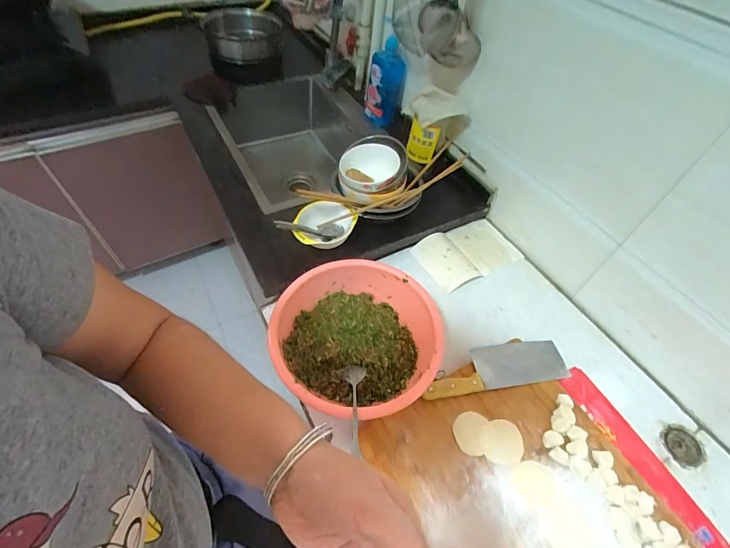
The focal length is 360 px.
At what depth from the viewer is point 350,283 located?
73.7 cm

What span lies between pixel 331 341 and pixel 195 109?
88.9cm

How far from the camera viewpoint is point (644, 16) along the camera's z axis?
2.011 feet

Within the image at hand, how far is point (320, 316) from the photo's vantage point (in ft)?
2.226

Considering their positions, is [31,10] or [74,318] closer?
[74,318]

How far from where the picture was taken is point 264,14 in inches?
48.34

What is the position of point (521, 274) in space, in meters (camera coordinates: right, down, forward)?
(0.347, 0.001, 0.808)

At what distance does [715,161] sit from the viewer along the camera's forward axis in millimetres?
506

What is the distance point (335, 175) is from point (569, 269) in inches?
21.10

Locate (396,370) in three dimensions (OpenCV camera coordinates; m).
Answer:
(0.054, 0.167, 0.632)

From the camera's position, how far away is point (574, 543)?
512 millimetres

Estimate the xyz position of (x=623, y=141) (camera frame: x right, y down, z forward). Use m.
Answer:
(0.580, -0.297, 0.818)

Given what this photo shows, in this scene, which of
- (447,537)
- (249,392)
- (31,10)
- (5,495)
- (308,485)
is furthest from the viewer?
(31,10)

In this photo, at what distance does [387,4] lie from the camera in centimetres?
86.8

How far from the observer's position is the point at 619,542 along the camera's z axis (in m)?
0.512

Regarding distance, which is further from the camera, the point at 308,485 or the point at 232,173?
the point at 232,173

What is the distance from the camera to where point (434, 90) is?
0.821m

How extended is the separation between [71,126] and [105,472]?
1.355 metres

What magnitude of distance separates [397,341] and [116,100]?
4.127 ft

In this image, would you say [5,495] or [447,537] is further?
[447,537]

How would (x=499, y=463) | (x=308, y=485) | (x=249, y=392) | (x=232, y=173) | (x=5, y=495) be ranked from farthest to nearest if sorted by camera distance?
(x=232, y=173) > (x=499, y=463) > (x=249, y=392) > (x=308, y=485) > (x=5, y=495)

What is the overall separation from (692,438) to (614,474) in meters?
0.208

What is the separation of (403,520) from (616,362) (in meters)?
0.682
